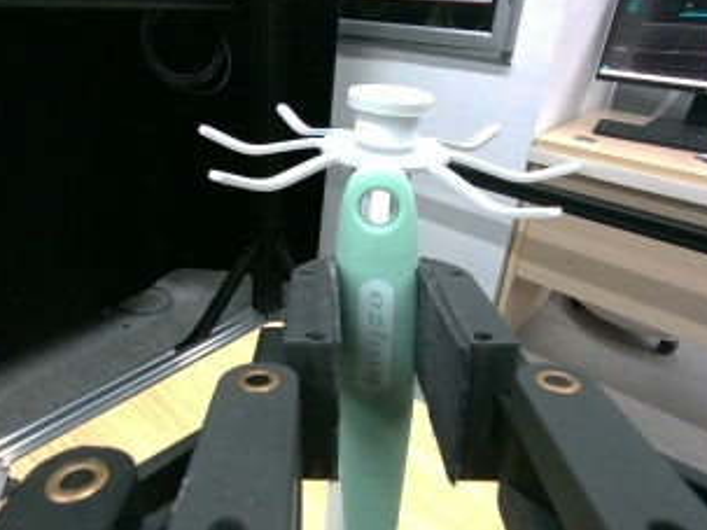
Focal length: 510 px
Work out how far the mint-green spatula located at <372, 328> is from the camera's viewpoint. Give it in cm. 11.1 cm.
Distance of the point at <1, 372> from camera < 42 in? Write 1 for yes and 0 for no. 0
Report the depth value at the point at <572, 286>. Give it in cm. 147.4 cm.
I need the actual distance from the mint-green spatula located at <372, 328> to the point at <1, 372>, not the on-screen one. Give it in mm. 1779 mm.
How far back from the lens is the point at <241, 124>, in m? 1.689 m.
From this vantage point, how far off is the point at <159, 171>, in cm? 156.5 cm.
